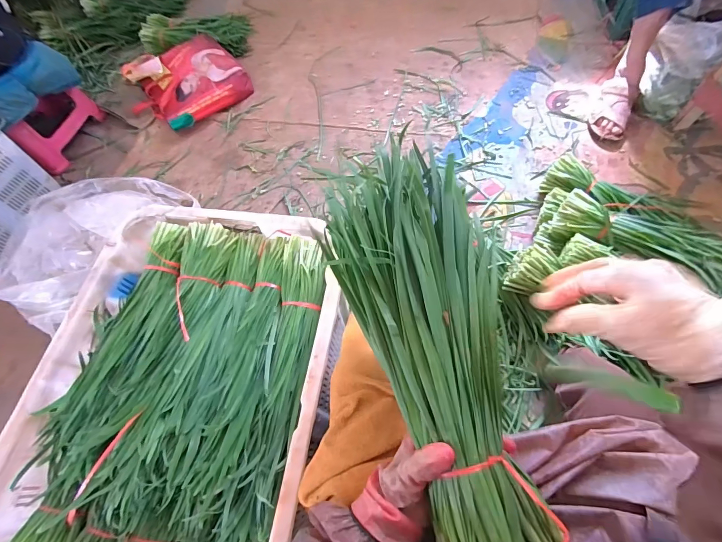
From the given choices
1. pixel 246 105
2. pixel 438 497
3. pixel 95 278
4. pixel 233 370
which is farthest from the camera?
pixel 246 105

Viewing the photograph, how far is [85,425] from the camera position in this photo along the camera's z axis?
1.987ft

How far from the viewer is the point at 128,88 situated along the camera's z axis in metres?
1.56

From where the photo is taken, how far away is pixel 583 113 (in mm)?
1208

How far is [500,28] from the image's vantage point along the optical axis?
1539mm

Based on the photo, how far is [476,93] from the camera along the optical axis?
132.0 cm

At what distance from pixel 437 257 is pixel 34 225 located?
124.2cm

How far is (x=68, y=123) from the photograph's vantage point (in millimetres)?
1391

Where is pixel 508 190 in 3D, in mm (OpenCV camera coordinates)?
(440, -240, 1076)

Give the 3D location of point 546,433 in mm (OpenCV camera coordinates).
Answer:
(214, 188, 417)

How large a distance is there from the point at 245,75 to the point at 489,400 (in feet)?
4.81

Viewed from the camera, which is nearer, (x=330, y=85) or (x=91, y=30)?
(x=330, y=85)

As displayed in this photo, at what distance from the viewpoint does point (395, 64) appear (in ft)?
4.84

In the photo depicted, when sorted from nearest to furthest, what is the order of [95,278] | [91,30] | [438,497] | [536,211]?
[438,497] < [95,278] < [536,211] < [91,30]

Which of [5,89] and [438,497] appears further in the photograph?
[5,89]

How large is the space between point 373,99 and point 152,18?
1.18 metres

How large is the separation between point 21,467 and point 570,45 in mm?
2003

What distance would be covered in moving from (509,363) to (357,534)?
0.61 meters

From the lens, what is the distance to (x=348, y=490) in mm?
410

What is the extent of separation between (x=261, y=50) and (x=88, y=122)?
77.0 centimetres

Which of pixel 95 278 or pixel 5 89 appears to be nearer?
pixel 95 278

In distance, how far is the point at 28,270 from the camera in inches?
40.29

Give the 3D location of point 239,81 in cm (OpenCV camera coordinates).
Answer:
(-46.6, -72.8, 138.7)
